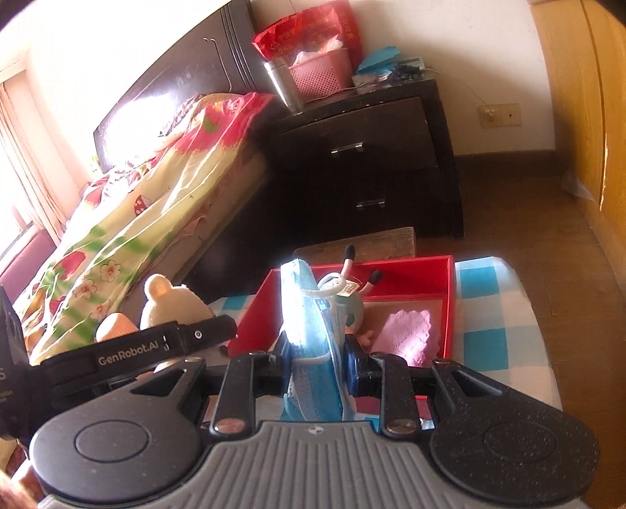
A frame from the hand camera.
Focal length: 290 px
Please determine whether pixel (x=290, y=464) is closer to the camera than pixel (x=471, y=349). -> yes
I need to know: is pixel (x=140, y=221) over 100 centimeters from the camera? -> no
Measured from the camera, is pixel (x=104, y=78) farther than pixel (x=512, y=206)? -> yes
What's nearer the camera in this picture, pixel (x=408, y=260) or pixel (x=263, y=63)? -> pixel (x=408, y=260)
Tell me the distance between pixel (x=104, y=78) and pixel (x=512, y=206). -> 225.1 centimeters
